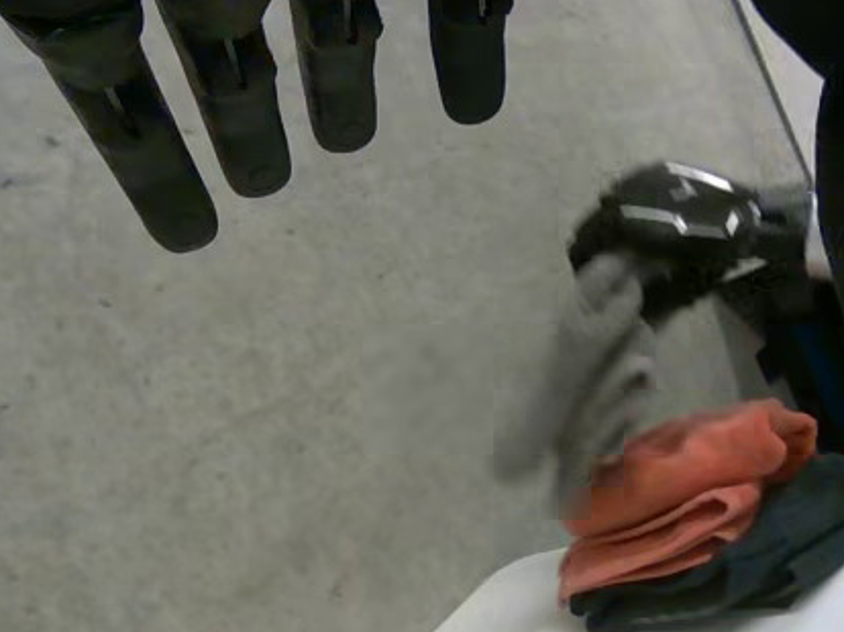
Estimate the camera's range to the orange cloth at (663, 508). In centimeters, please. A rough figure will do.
About 61 cm.
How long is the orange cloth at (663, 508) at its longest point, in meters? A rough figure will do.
About 0.21 m, I think.
